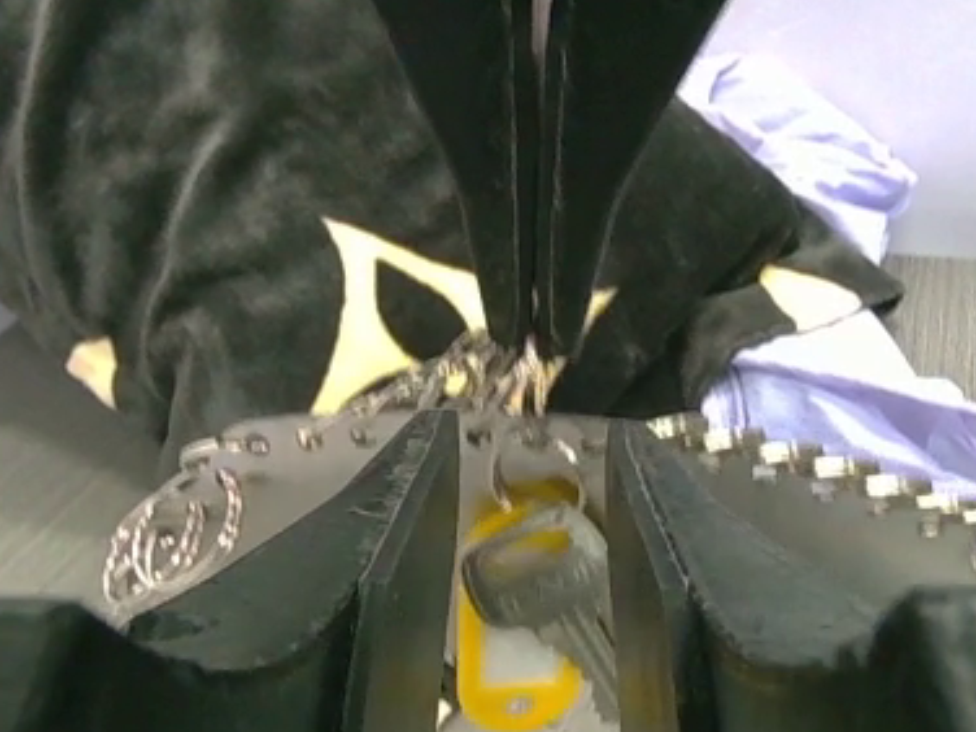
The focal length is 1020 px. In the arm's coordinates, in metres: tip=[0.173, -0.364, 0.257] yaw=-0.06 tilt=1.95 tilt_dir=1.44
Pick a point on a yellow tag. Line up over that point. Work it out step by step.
Yellow tag: at (517, 683)
Where the gripper would land: (527, 433)
Error right in the picture ≈ -0.011 m
Error up in the picture ≈ 0.004 m
Picture right, in the arm's axes = (cos(yaw), sin(yaw)) = (cos(-0.06), sin(-0.06)) = (0.998, -0.060)
Picture up, in the arm's axes = (-sin(yaw), cos(yaw)) = (0.060, 0.998)
Move = error right × picture right + error up × picture up = -0.011 × (0.998, -0.060) + 0.004 × (0.060, 0.998) = (-0.011, 0.005) m
Goal = tip + move = (0.173, -0.364) + (-0.011, 0.005) = (0.162, -0.359) m
Distance to move = √((-0.011)² + 0.005²) = 0.012 m
Lined up before moving (within 0.02 m)? 0.012 < 0.02, so yes
